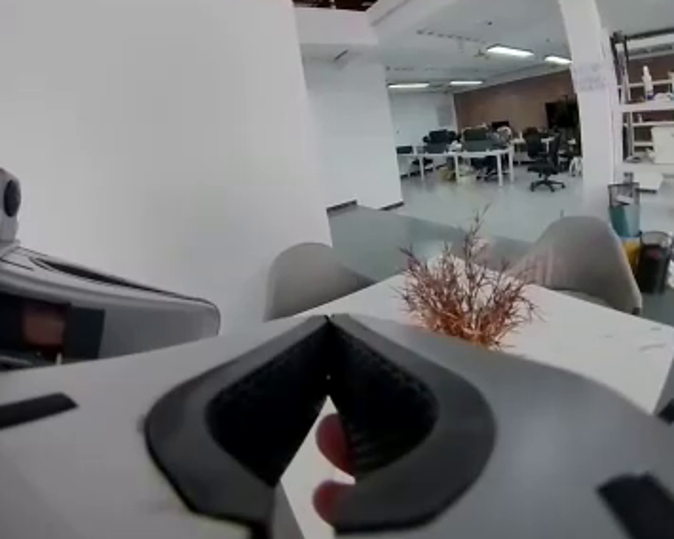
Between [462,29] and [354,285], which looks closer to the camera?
[354,285]

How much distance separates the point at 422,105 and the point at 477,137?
45.33 inches

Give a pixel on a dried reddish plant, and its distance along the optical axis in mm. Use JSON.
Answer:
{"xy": [469, 298], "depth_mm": 374}

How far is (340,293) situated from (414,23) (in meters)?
3.034

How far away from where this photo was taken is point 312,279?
1.095 meters

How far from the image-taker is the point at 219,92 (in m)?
1.008

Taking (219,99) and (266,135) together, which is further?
(266,135)

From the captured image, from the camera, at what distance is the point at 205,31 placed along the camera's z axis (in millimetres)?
893

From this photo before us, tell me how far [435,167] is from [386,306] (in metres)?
5.022

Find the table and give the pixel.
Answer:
(604, 348)

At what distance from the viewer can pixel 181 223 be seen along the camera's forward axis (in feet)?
3.351

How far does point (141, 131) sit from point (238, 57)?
57.6cm

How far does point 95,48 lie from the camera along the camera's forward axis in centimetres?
63.5

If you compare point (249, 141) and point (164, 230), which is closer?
point (164, 230)

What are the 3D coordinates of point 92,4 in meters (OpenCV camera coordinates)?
(-0.944, -0.905, 0.559)

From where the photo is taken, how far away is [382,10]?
2429mm

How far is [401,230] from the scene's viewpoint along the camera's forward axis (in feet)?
11.462

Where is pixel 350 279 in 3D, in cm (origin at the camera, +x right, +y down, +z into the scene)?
(5.2, 4.2, 115.0)

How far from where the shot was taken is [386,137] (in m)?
4.472
